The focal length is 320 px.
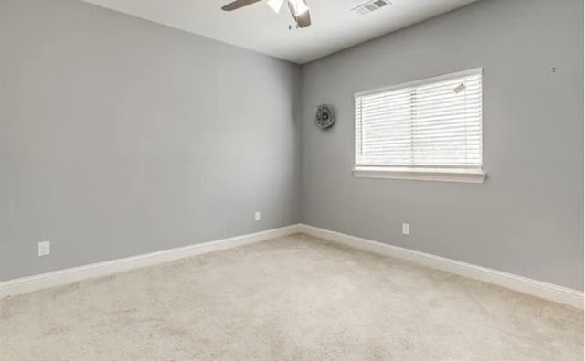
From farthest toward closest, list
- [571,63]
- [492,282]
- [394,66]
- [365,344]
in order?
[394,66] > [492,282] > [571,63] > [365,344]

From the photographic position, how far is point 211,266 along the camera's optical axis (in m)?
3.31

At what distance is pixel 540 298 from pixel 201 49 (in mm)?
4041

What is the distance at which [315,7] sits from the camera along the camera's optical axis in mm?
2996

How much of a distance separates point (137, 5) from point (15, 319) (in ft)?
8.90

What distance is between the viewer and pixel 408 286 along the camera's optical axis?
277 cm

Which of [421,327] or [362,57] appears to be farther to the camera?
[362,57]

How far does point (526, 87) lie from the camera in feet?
8.54

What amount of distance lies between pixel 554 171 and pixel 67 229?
13.4 feet

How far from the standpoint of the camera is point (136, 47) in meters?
3.22

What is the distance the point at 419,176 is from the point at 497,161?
0.74 metres

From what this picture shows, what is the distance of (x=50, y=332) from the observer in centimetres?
203

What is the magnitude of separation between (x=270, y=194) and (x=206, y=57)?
1.90 metres

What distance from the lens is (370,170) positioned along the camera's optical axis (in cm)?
380

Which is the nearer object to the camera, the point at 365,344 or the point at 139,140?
the point at 365,344

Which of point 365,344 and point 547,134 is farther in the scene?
point 547,134

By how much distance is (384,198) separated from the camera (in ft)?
12.2

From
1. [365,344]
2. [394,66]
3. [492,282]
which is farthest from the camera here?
[394,66]

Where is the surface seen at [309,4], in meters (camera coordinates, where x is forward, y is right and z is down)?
(2.92, 0.15, -1.61)

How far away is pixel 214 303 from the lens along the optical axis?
96.2 inches

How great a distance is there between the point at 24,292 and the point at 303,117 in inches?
144

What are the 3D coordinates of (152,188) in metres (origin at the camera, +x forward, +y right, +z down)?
(3.37, -1.47, 0.08)

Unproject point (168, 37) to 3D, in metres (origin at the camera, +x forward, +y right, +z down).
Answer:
(3.43, -1.32, -1.53)
